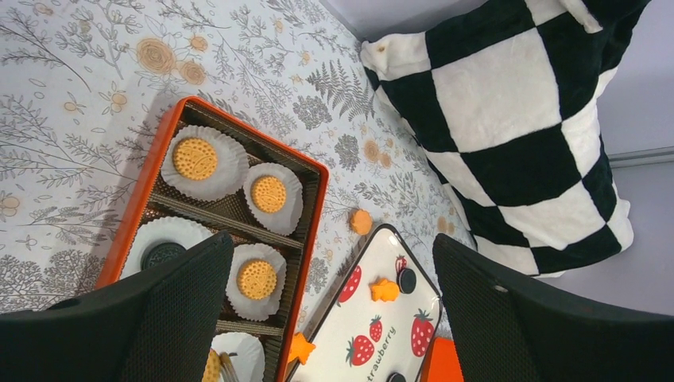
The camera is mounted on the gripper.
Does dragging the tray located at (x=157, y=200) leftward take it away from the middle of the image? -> yes
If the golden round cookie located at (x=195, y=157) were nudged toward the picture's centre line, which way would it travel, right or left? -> right
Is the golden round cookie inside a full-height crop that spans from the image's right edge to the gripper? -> no
